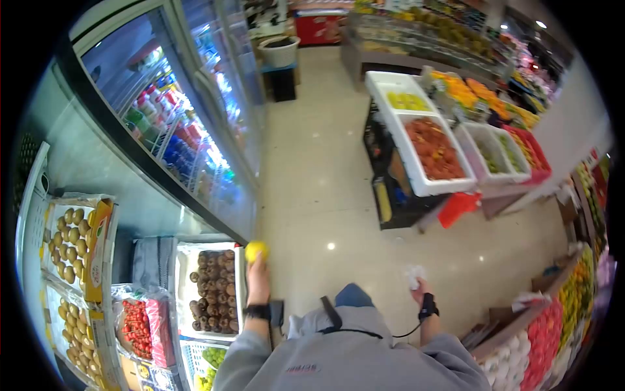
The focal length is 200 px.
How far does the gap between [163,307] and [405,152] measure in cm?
129.9

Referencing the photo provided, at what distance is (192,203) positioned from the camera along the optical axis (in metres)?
0.628

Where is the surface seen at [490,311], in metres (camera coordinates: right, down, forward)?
(1.593, 0.930, 1.125)

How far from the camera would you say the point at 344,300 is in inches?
29.57

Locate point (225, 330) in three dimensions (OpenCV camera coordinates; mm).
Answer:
(-423, 553, 734)

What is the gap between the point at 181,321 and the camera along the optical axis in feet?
2.168

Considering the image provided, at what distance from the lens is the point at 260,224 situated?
58.41 inches

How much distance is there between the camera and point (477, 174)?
772 mm

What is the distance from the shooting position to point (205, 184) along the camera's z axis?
101.1cm

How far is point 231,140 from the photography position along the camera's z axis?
3.300ft

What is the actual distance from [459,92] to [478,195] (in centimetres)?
75.5

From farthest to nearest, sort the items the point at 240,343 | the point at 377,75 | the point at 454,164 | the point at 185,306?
1. the point at 377,75
2. the point at 454,164
3. the point at 185,306
4. the point at 240,343

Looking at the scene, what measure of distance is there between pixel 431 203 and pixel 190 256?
1428 mm

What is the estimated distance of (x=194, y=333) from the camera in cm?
66.2

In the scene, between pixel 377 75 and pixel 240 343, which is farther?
pixel 377 75

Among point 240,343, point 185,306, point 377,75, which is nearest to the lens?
point 240,343

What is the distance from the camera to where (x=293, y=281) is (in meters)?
1.401

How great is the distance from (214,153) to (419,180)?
1.133m

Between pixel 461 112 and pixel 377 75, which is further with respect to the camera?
pixel 377 75

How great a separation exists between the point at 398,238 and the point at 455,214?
580 mm

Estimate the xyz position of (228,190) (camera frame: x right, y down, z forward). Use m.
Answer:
(-0.601, -0.134, 1.268)

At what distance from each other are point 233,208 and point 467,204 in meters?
1.486
